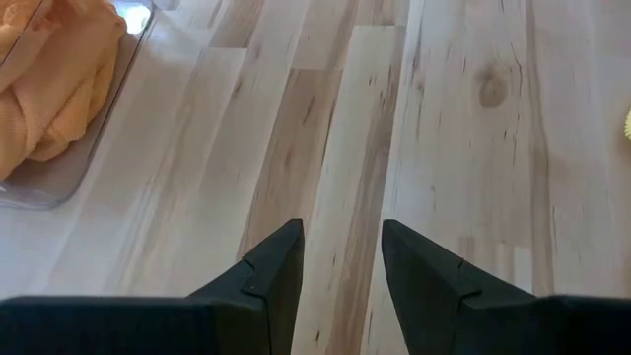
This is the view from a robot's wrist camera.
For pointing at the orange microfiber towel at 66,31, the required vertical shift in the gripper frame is up.
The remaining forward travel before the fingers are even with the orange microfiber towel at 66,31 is 16 cm.
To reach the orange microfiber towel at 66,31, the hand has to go left.
